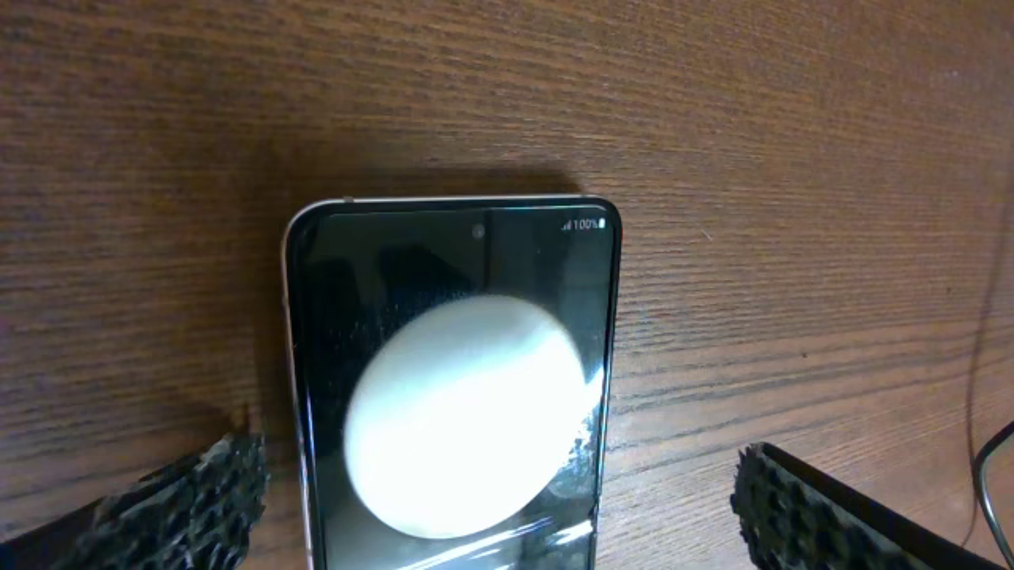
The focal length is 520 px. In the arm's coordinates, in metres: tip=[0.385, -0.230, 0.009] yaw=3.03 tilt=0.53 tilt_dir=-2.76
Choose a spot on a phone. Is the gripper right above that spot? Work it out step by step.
Phone: at (388, 258)
Going straight down, the gripper lands at: (475, 437)
Offset right in the picture ≈ -0.016 m
Offset up in the picture ≈ 0.038 m
Picture right, in the arm's axes = (cos(yaw), sin(yaw)) = (cos(3.03), sin(3.03)) = (-0.994, 0.111)
Picture up, in the arm's axes = (-sin(yaw), cos(yaw)) = (-0.111, -0.994)
Move = offset right × picture right + offset up × picture up = -0.016 × (-0.994, 0.111) + 0.038 × (-0.111, -0.994) = (0.012, -0.040) m
Target = tip + move = (0.385, -0.230) + (0.012, -0.040) = (0.397, -0.270) m
Distance to move = √(0.012² + (-0.040)²) = 0.042 m
Lined up (within 0.02 m)? 0.042 ≥ 0.02, so no
